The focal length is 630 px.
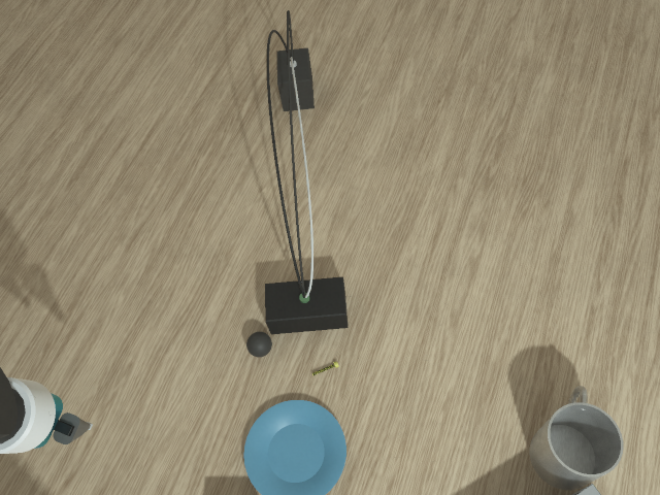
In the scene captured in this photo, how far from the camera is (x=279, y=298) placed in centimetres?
97.2

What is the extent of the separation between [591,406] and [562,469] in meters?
0.088

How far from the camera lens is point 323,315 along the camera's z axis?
95.3 centimetres

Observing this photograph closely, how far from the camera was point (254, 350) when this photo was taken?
0.961 metres

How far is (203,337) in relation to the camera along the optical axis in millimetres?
1013

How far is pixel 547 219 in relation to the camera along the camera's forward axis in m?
1.069

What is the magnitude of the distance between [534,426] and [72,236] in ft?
2.752

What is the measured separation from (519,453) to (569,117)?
0.631 metres

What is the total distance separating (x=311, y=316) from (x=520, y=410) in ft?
1.106

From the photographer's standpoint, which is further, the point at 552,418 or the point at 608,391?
the point at 608,391

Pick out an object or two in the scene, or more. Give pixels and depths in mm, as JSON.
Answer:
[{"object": "mug", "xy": [576, 444], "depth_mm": 885}, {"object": "ball", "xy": [259, 343], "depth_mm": 959}, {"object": "plate", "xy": [295, 450], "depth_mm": 912}]

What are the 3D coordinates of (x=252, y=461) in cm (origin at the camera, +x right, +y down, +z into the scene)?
(-11.2, 30.8, 90.0)

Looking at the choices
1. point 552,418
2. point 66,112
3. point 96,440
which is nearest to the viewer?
point 552,418

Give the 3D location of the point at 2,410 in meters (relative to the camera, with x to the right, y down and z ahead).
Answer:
(-0.289, 0.144, 0.553)

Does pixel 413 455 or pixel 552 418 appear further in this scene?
pixel 413 455

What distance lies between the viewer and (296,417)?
36.64 inches

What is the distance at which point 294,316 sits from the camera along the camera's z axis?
0.956 m

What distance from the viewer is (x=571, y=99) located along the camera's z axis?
118.9 centimetres
